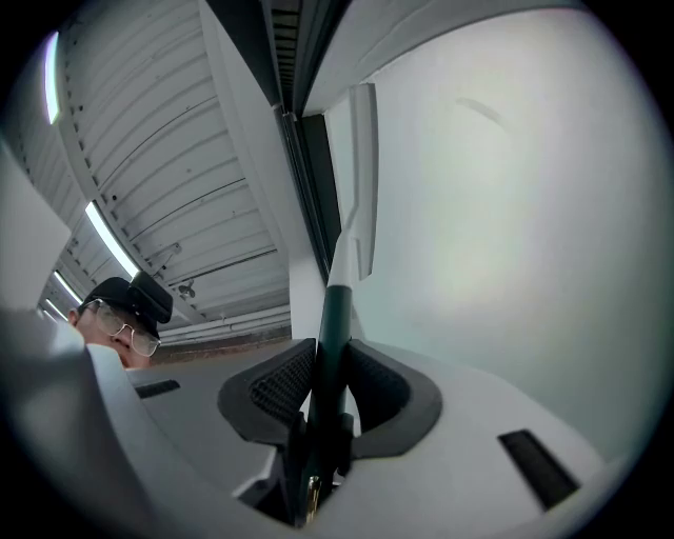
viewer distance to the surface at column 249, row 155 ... 0.884 m
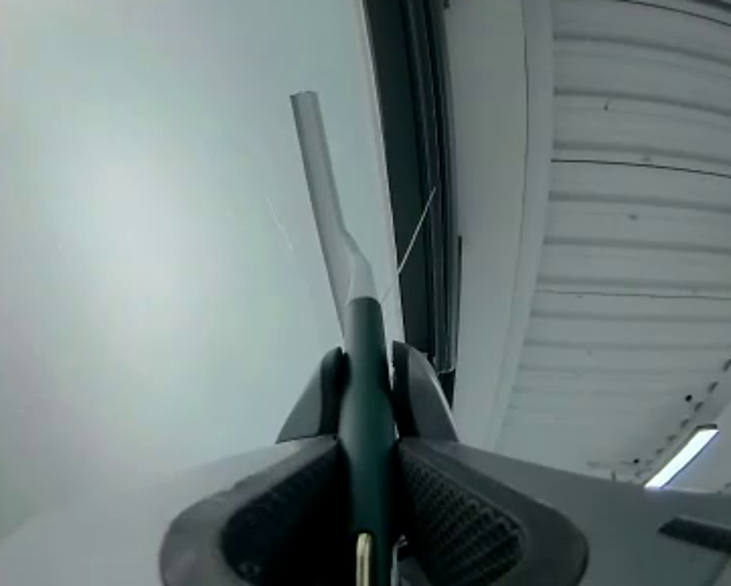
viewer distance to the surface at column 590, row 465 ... 2.162 m
